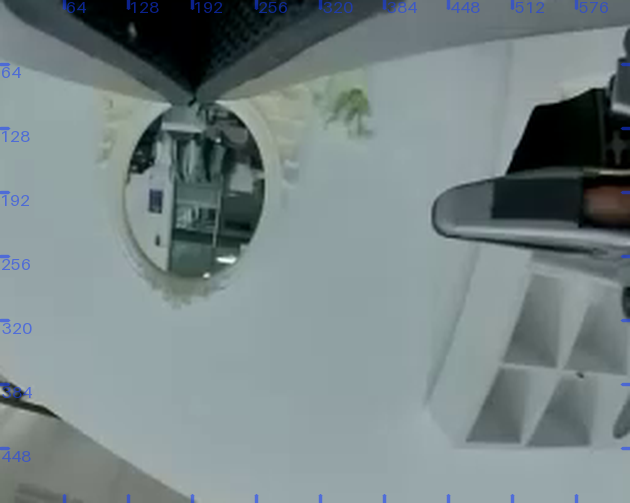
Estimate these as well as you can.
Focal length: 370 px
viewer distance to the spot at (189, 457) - 1.29 m
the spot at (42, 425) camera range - 4.14 m
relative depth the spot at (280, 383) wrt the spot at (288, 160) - 0.17 m
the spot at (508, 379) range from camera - 1.31 m
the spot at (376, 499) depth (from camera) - 1.45 m
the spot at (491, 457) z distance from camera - 1.46 m
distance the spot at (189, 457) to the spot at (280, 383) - 0.51 m
